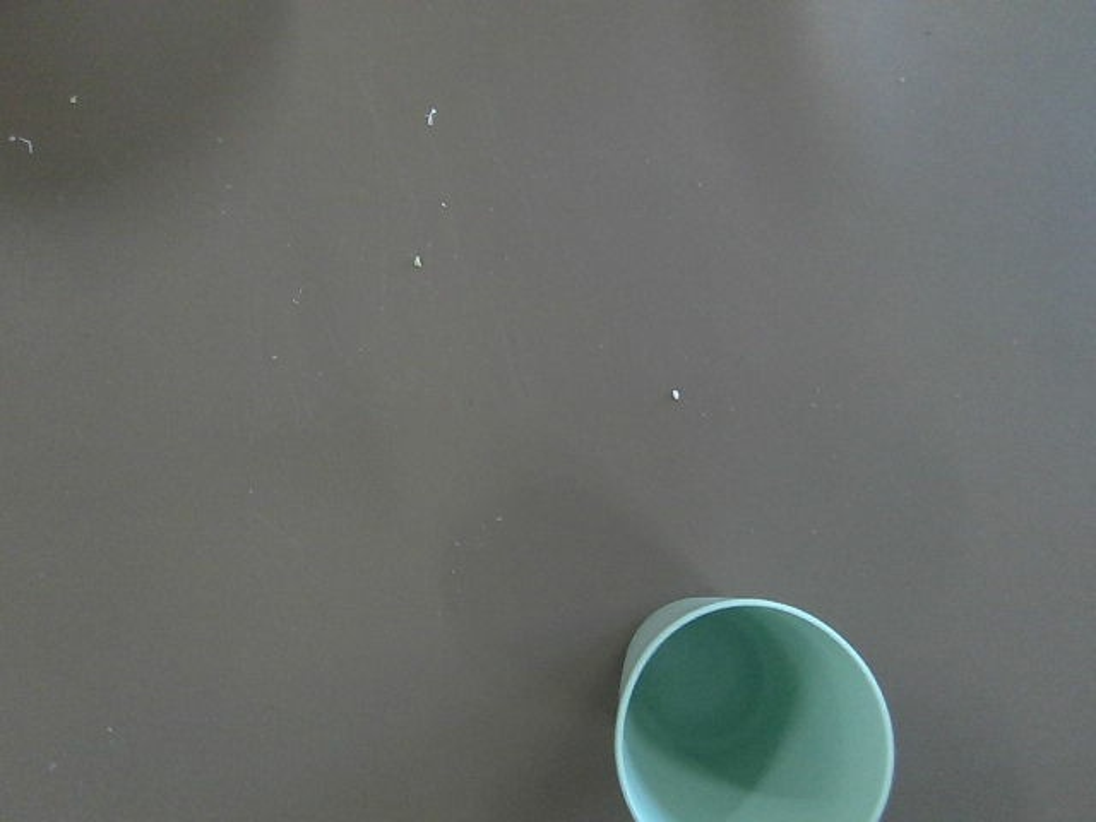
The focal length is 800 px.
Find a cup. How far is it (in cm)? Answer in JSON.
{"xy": [756, 720], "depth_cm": 28.2}
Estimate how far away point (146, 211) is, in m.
0.30
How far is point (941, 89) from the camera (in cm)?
30.7
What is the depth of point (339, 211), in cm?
30.3
